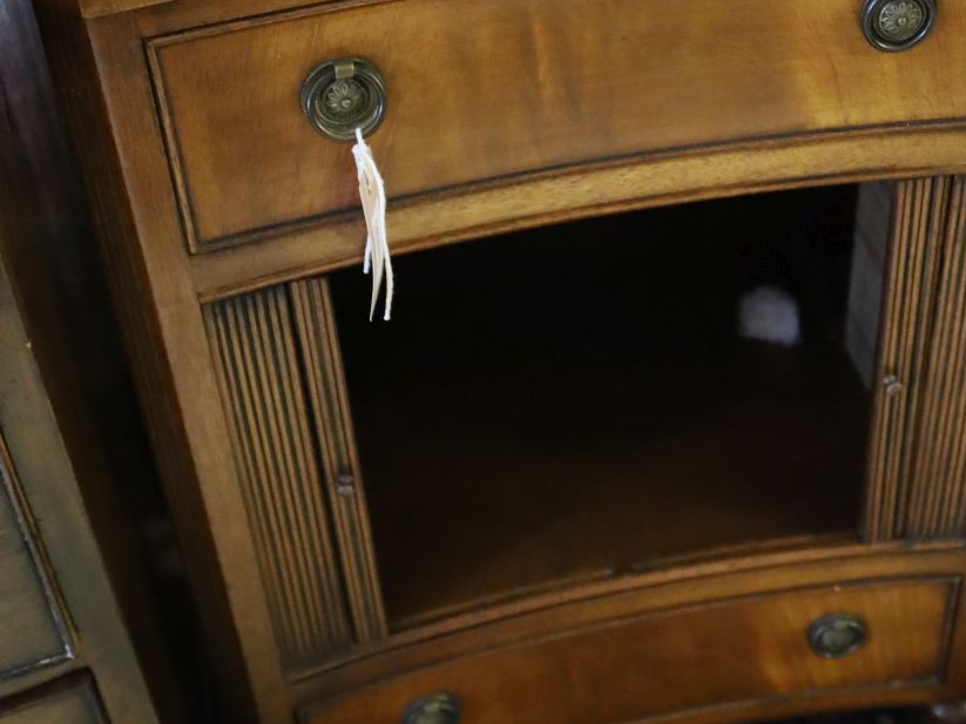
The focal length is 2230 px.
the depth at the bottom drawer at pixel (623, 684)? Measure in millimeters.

1343

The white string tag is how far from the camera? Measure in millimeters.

1086

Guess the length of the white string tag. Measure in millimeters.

93

